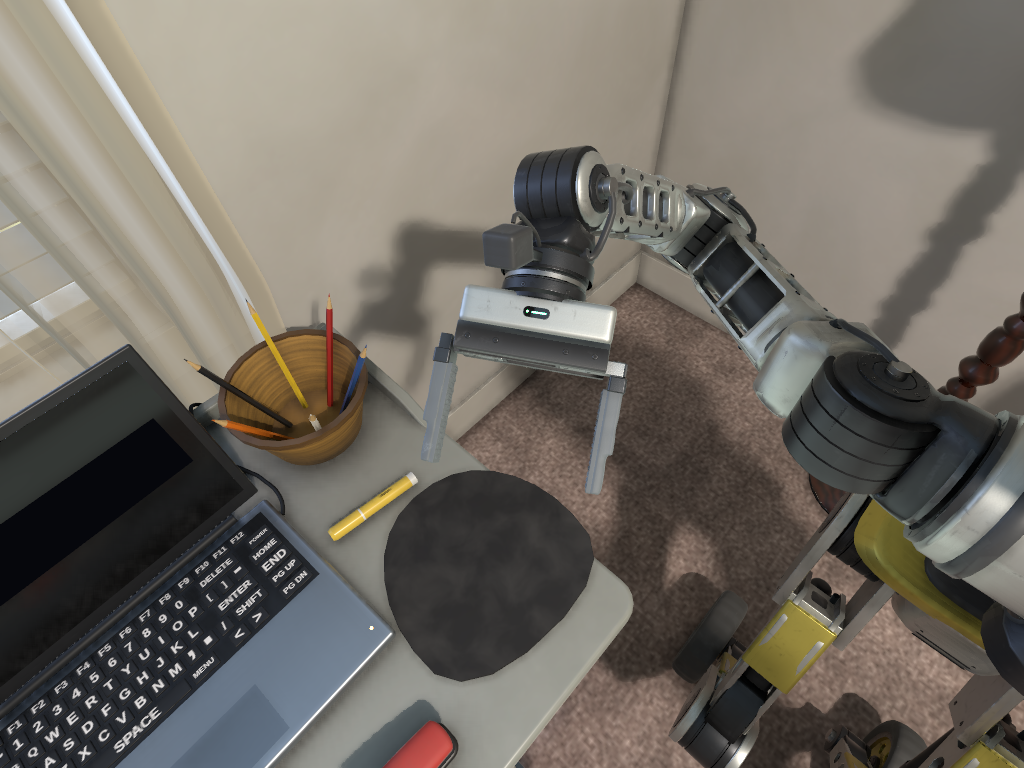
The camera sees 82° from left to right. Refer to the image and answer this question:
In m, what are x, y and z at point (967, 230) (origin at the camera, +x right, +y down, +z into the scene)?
(0.963, -0.324, 1.239)

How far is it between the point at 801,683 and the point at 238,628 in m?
1.20

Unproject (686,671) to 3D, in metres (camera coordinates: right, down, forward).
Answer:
(0.352, 0.580, 1.182)

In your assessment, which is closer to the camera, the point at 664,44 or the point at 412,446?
the point at 412,446

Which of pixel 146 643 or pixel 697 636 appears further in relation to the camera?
pixel 697 636

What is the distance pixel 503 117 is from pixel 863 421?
0.92 m

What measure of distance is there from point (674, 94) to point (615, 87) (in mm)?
270

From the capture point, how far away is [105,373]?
56.1cm

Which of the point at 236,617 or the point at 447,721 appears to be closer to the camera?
the point at 447,721

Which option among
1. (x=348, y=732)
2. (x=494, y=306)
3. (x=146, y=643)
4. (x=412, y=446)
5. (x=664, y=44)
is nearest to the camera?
(x=494, y=306)

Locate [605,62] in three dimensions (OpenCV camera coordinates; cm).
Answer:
(20.1, -69.0, 125.7)

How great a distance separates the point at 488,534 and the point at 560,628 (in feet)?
0.44

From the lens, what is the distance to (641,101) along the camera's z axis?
1449 mm

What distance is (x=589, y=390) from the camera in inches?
69.70

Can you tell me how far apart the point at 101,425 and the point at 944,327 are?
1.66 meters

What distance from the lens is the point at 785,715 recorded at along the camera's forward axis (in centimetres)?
124.5

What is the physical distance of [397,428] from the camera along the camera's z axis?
0.81 metres

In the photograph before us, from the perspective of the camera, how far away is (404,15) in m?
0.85

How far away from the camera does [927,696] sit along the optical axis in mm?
1257

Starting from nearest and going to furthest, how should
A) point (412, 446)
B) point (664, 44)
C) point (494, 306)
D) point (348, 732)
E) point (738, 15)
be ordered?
point (494, 306)
point (348, 732)
point (412, 446)
point (738, 15)
point (664, 44)

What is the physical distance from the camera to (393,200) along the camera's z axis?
3.357ft

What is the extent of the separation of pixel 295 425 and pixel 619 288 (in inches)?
54.26

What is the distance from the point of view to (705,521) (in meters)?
1.51
